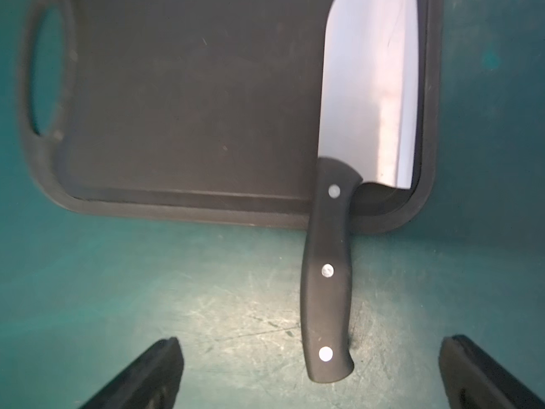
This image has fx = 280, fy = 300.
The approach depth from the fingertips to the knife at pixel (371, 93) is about 5.7 inches.
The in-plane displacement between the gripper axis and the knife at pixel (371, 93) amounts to 1.7 inches right and 2.6 inches up.
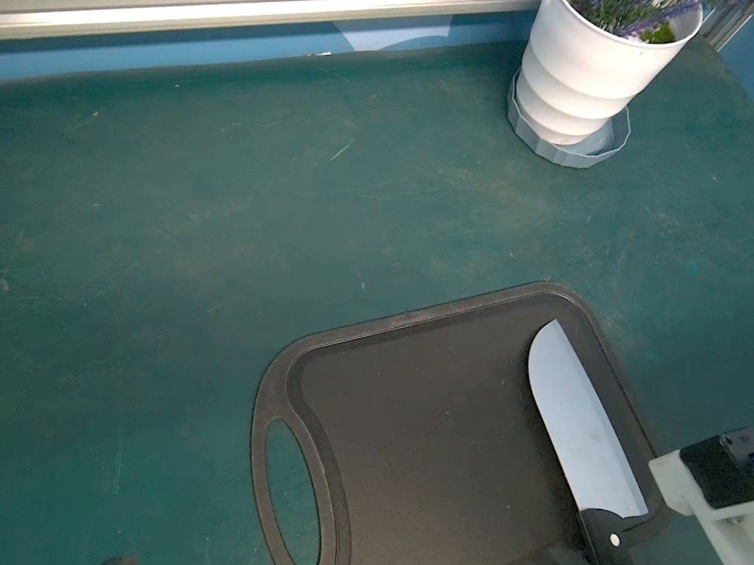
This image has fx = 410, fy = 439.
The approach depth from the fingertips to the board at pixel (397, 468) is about 6.1 inches.
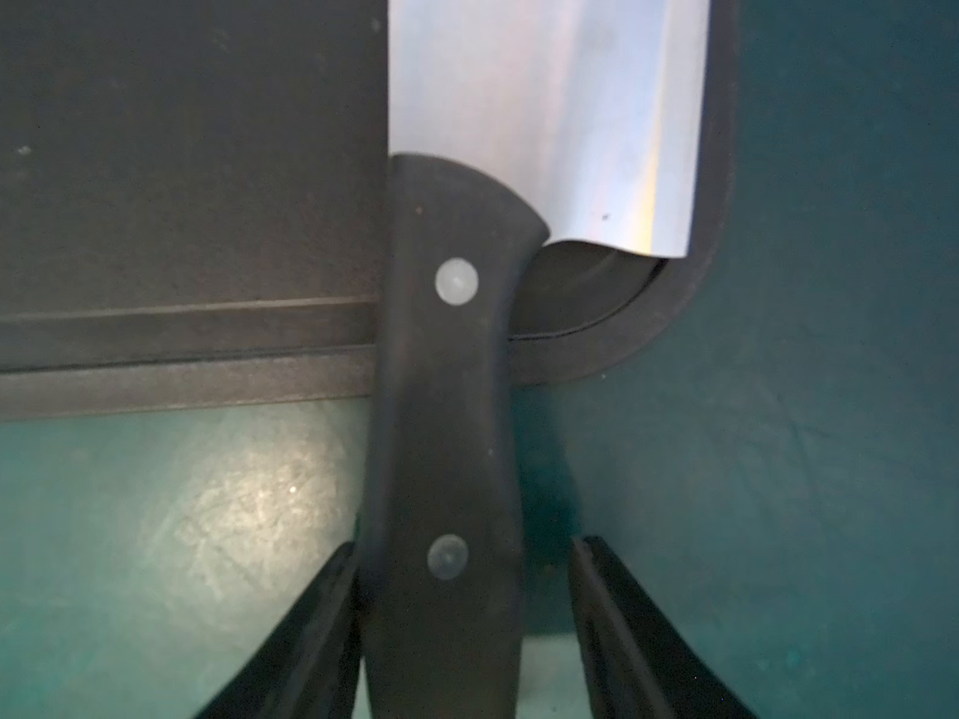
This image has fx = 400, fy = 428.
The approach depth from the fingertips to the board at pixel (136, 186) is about 1.1 inches.
